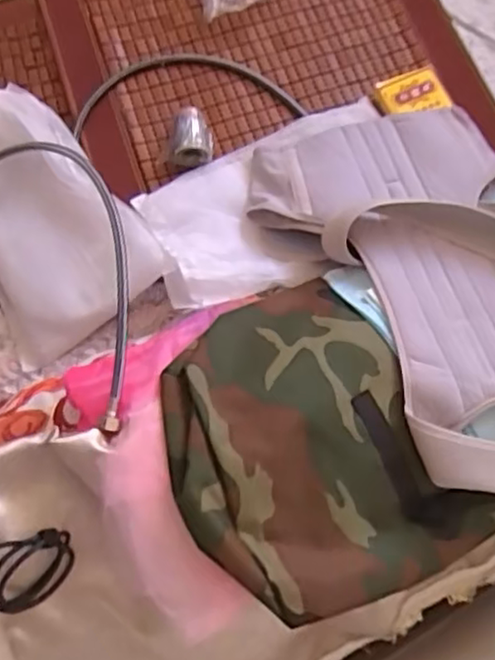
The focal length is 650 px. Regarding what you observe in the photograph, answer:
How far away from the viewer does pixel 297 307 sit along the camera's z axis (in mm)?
735

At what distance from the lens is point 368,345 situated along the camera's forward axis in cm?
68.9

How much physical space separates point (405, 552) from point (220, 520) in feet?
0.608

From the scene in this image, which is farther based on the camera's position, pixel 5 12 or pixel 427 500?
pixel 5 12

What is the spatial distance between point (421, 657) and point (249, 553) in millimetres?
410

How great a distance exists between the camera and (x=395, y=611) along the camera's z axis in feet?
2.522

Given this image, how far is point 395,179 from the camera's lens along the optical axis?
0.809 m

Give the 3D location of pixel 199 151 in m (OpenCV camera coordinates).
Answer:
(-0.065, -0.240, 0.846)

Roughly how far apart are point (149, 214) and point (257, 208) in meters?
0.137

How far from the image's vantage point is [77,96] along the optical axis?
90.0 cm

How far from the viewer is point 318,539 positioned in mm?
630

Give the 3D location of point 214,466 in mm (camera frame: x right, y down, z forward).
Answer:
(-29, 120, 622)

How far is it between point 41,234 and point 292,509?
46.3 centimetres

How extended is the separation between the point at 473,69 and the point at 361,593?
72.7cm

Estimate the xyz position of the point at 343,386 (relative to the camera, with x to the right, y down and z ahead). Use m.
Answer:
(0.097, 0.054, 0.667)

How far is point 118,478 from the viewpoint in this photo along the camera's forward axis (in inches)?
24.41

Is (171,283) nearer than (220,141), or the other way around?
(171,283)

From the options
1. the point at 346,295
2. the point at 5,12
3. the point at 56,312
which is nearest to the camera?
the point at 346,295

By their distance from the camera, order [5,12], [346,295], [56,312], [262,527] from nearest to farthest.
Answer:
[262,527], [346,295], [56,312], [5,12]

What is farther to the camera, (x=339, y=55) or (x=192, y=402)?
(x=339, y=55)

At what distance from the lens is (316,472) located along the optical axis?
635mm

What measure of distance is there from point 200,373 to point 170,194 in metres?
0.295

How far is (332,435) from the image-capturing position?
0.642m
